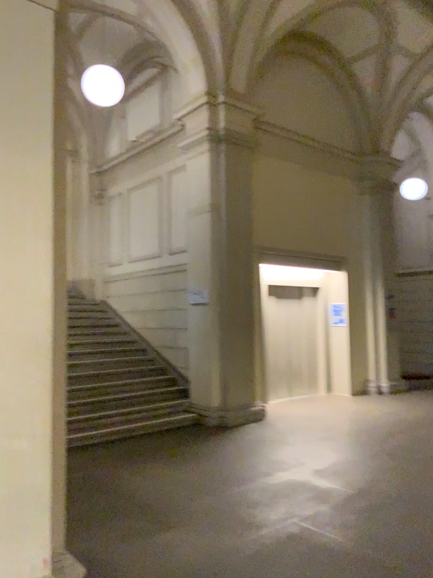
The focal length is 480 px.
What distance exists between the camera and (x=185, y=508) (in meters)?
3.76

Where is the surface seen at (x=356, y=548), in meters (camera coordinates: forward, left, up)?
(3.10, -0.90, -1.69)

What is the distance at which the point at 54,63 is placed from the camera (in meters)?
2.49

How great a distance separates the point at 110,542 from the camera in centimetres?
320

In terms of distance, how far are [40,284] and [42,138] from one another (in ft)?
2.44

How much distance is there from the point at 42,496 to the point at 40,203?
1.43 metres

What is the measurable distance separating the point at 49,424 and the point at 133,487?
7.06 ft

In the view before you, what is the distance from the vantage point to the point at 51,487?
2.35 metres

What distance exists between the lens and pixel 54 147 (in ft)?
8.02

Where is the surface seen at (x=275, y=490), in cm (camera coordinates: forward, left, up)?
(413, -50, -175)

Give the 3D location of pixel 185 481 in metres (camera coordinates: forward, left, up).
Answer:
(4.34, 0.29, -1.76)

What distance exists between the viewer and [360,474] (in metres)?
4.51

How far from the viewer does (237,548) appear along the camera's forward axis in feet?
10.2

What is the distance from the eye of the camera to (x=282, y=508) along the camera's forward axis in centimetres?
376

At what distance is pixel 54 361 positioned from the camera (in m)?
2.37
